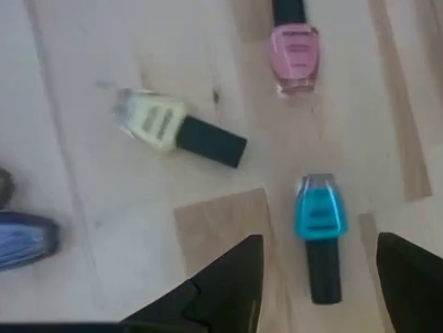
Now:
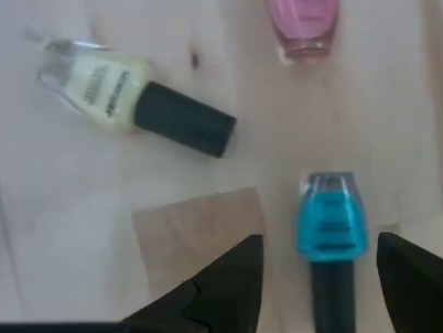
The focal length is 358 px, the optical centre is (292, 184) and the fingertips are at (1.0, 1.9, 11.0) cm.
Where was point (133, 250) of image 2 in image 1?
[173, 238]
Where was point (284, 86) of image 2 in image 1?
[282, 114]
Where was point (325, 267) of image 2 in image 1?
[316, 243]
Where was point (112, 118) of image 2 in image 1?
[162, 142]
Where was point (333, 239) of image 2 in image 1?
[321, 223]
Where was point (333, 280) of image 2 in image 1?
[323, 252]
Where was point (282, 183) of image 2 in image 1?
[283, 184]
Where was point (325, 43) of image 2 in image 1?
[311, 82]
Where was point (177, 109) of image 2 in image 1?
[207, 134]
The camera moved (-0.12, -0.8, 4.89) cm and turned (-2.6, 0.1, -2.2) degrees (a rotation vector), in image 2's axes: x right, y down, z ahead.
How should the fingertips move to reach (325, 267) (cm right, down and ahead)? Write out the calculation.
Match in image 1: (316, 243)
Lens distortion: small
With the camera's turn undone = (316, 243) rotated by (2.6, -0.1, 2.2) degrees = (313, 227)
Disparity in y = 227 - 267 = -40 px
Pixels from centre = 227 - 184 = 43 px
Depth = (focal length * move down - pixels from centre * move ahead) / disparity = (358 * (-0.8) - 43 * 4.89) / (-40) = (-286.4 - 210.27) / (-40) = -496.67 / (-40) = 12.4 cm
Right of the camera = (x - centre x) * depth / focal length = (325 - 292) * 12.4 / 358 = 1.1 cm
Down from the camera = (y - centre y) * depth / focal length = (267 - 184) * 12.4 / 358 = 2.9 cm
From the fingertips = (right, down, depth) - fingertips = (1.1, 2.9, 12.4) - (1.0, 1.9, 11.0) = (0.1, 1.0, 1.4) cm
Would closing now pinch that exact spot? maybe
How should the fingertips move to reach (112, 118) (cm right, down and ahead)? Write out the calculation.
Match in image 1: (162, 142)
Lens distortion: small
With the camera's turn undone = (162, 142) rotated by (2.6, -0.1, 2.2) degrees = (162, 120)
Disparity in x = 162 - 112 = 50 px
Pixels from centre = 162 - 292 = -130 px
Depth = (focal length * move right - pixels from centre * move ahead) / disparity = (358 * (-0.12) - (-130) * 4.89) / 50 = (-42.96 - (-635.7)) / 50 = 592.74 / 50 = 11.9 cm
Right of the camera = (x - centre x) * depth / focal length = (112 - 292) * 11.9 / 358 = -6.0 cm
Down from the camera = (y - centre y) * depth / focal length = (118 - 184) * 11.9 / 358 = -2.2 cm
From the fingertips = (right, down, depth) - fingertips = (-6.0, -2.2, 11.9) - (1.0, 1.9, 11.0) = (-7.0, -4.1, 0.9) cm
Would closing now pinch that exact spot? no
